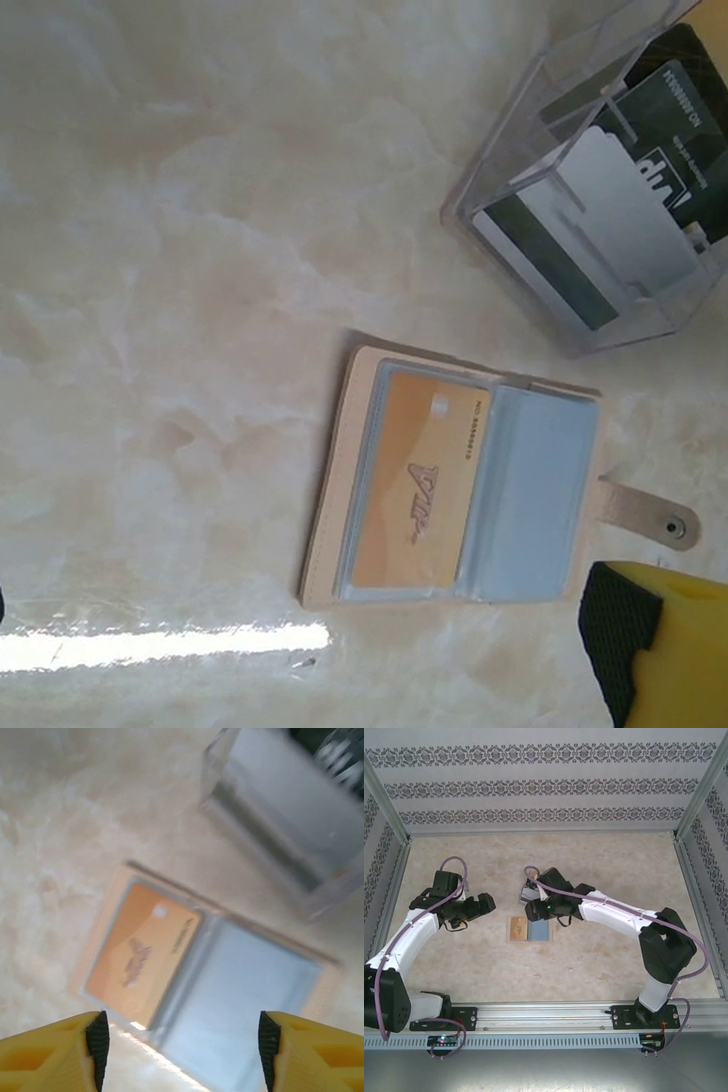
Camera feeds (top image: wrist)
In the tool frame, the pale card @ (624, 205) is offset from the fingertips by 0.13 meters to the right, 0.03 meters up and 0.17 meters forward.
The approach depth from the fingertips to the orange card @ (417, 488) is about 0.13 meters.
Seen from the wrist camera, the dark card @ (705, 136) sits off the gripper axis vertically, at 0.05 meters up.
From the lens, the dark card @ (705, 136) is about 0.23 meters away.
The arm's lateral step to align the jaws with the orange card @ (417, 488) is 0.05 meters to the right.
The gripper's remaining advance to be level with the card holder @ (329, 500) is 0.11 meters.
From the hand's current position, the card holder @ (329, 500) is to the right.
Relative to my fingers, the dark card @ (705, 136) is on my right.
